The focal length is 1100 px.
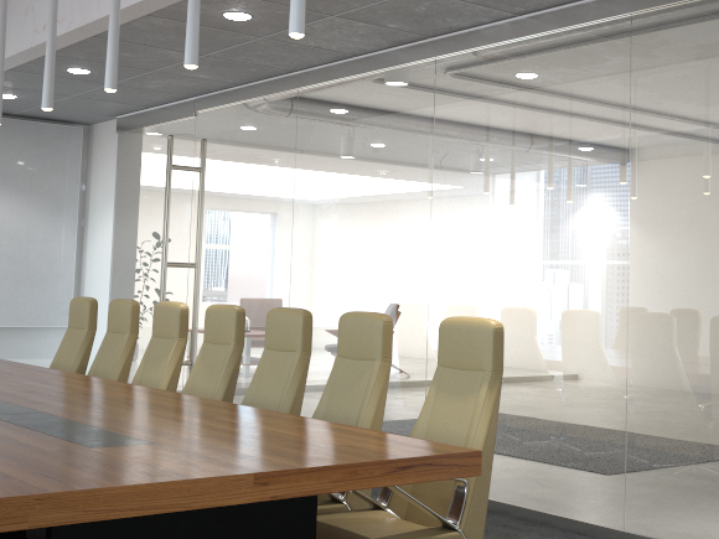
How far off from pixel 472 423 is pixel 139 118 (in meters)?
8.52

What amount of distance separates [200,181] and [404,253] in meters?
3.61

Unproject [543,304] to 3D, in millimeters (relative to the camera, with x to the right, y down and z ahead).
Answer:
(1253, 238, 7442)

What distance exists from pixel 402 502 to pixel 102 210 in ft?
29.7

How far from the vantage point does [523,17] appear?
7647 mm

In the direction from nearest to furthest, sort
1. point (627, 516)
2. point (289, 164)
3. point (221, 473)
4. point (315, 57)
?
point (221, 473)
point (627, 516)
point (315, 57)
point (289, 164)

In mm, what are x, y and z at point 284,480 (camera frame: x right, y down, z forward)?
(-255, 730, 3933)

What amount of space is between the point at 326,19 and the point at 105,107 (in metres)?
5.31

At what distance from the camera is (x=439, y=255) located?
27.5 ft

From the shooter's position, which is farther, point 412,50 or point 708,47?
point 412,50

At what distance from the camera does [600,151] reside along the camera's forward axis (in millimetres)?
7052

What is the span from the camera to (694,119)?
6.43m

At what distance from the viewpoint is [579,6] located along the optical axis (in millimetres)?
7203

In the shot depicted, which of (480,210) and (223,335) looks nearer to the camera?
(223,335)

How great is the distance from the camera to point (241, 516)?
4.06 m

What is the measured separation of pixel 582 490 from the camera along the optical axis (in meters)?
7.11

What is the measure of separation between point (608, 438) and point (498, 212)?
1.82 meters

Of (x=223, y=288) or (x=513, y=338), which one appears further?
(x=223, y=288)

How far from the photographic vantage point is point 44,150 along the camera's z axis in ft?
45.0

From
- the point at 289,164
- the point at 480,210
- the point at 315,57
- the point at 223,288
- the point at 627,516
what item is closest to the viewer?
the point at 627,516

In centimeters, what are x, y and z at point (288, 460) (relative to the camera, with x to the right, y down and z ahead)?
(-26, 70, 415)

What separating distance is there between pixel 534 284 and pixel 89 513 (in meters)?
4.51

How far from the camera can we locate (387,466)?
165 inches
